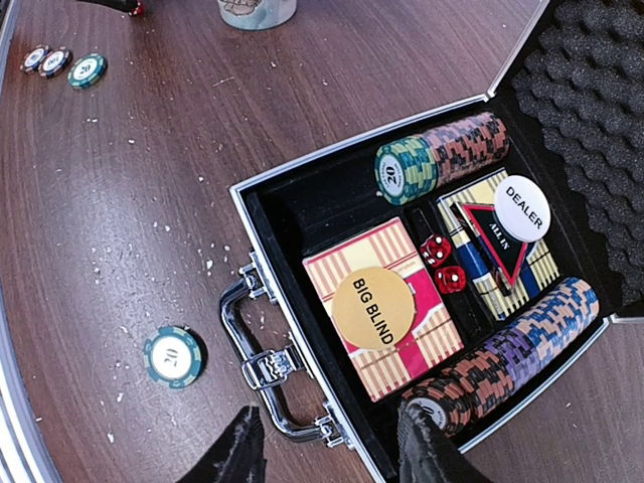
1. In a horizontally flipped copy of this photo, which side of the metal handle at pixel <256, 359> would the red die at pixel <437, 249> be on: left or right?
Left
2. If the metal handle were stacked directly on top of the white dealer button at pixel <521, 208>, which way would the metal handle have to shift sideways in the image: left or right?
Right
